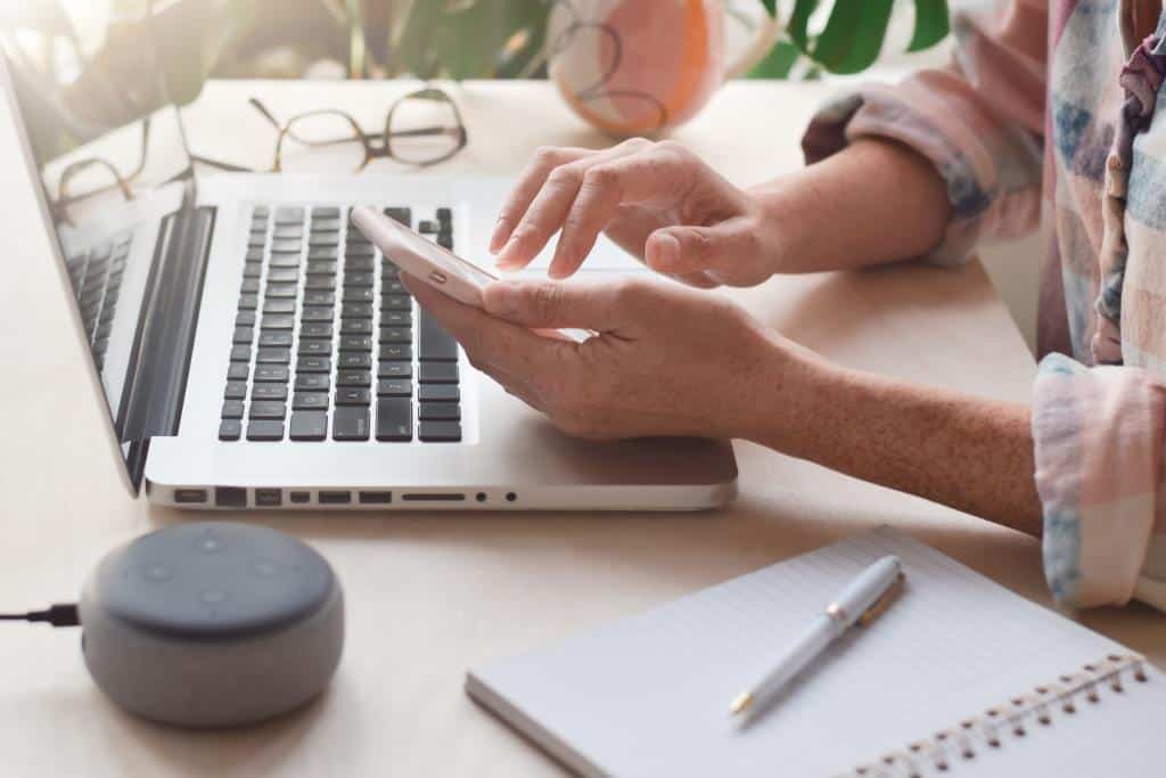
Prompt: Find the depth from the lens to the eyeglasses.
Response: approximately 163.9 cm

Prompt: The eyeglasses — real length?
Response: approximately 13.3 cm

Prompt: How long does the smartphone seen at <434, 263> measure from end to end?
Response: approximately 13.3 cm

